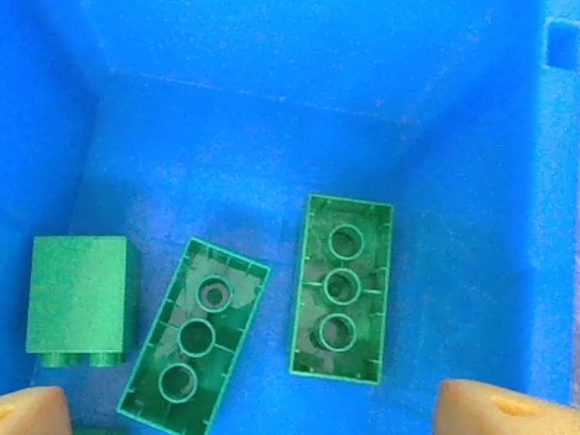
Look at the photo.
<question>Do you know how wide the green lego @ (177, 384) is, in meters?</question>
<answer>0.031</answer>
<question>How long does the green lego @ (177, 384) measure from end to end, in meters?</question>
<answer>0.064</answer>
